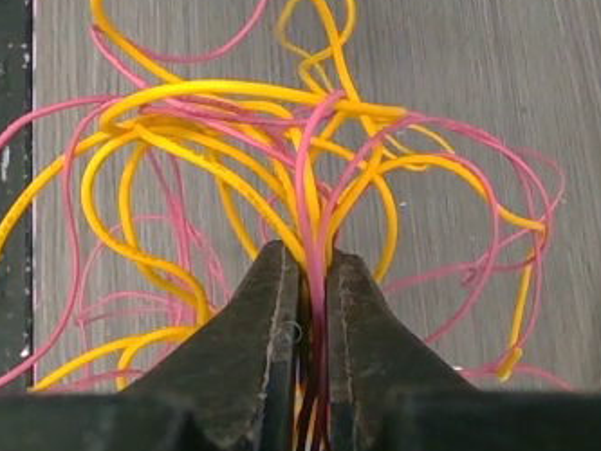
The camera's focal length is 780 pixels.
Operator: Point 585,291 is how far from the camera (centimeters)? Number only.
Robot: 36.8
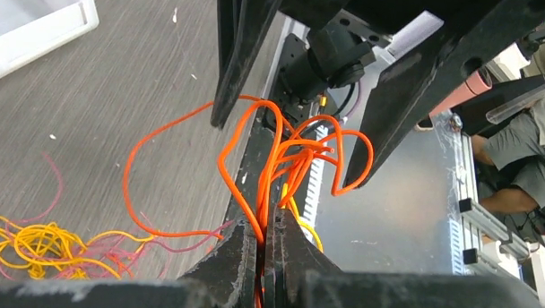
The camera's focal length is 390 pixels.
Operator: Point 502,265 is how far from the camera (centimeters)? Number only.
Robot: 79.8
